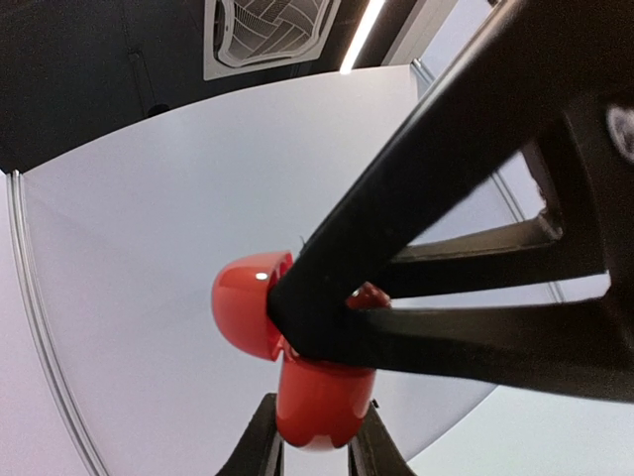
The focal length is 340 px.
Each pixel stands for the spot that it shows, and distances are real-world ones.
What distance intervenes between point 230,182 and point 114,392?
49.0 cm

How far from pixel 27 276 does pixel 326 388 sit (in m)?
0.753

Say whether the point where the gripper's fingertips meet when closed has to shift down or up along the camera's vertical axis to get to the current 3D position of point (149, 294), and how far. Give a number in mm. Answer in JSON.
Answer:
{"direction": "down", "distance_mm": 65}

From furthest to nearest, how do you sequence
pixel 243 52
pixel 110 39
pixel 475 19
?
pixel 243 52
pixel 110 39
pixel 475 19

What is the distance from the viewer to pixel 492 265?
7.2cm

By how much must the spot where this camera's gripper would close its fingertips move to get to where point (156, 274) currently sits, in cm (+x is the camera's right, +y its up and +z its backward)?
(-30.8, -2.8, -51.0)

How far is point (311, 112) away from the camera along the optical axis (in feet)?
2.660

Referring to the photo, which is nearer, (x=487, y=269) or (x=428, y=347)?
(x=428, y=347)

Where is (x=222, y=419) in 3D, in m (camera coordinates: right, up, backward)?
(-0.171, -0.347, -0.544)

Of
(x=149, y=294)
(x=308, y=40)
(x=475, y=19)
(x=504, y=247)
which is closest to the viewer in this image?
(x=504, y=247)

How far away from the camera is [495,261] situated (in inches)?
2.82

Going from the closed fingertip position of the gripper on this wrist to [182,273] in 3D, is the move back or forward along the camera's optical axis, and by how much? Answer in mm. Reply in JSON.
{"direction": "forward", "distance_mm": 524}

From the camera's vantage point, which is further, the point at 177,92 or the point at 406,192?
the point at 177,92

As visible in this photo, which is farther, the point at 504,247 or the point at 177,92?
the point at 177,92

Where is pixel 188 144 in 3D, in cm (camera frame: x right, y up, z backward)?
(-28.2, 19.8, -70.1)

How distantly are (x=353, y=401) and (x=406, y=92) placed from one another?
1014mm

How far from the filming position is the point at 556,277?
0.066m

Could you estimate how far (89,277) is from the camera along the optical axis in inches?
22.39

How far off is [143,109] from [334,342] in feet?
8.348

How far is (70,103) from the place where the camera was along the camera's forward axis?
1649 millimetres

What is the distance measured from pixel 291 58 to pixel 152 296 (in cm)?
231.2

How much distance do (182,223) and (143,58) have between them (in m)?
1.710

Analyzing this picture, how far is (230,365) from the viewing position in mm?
581

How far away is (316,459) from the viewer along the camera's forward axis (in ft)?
1.809

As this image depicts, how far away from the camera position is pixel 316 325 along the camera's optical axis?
61 millimetres

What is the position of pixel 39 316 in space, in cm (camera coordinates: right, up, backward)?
(-54.9, -16.7, -50.2)

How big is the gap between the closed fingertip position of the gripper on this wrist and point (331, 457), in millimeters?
606
